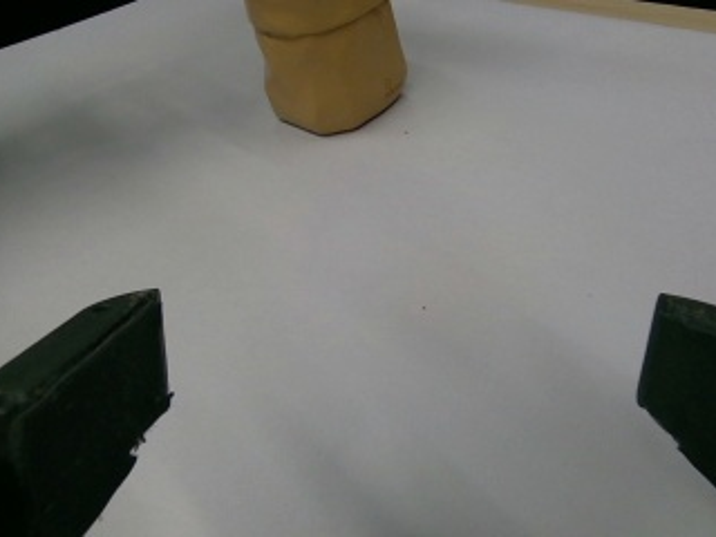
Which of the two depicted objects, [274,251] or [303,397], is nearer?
[303,397]

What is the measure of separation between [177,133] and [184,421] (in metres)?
0.21

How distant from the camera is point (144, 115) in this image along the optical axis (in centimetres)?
33.3

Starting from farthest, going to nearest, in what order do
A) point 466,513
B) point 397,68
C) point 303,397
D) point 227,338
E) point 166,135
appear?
point 166,135 → point 397,68 → point 227,338 → point 303,397 → point 466,513

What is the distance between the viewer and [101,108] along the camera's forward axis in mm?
351

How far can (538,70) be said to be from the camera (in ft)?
0.98

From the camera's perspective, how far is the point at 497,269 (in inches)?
7.67

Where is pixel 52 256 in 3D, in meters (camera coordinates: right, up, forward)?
(-0.153, 0.006, 0.240)

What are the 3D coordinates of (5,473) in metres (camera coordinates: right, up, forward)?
(-0.040, -0.023, 0.054)

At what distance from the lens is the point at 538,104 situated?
0.27m

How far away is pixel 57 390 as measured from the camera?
60 mm

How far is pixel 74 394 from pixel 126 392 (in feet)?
0.04

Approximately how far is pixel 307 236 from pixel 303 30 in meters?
0.10

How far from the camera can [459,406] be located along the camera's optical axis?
157mm

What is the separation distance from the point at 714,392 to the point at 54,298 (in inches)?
9.47

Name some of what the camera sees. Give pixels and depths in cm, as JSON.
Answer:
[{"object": "cup", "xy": [332, 68], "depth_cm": 25.1}]

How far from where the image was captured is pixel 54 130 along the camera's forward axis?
0.34m

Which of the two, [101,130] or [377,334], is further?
[101,130]
